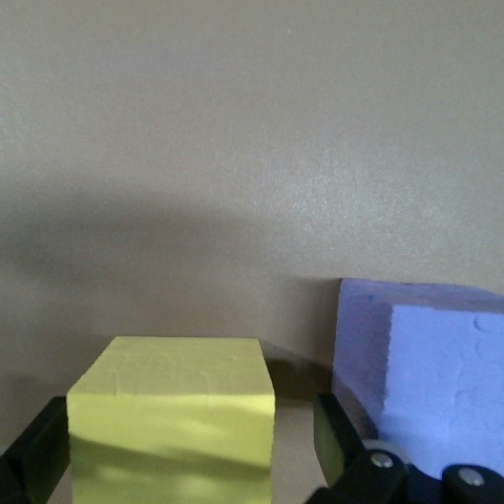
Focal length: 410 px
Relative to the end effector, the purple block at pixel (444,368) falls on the right.
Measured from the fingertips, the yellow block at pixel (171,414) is 47 mm away.
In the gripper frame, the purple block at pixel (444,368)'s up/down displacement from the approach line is 30 mm up.
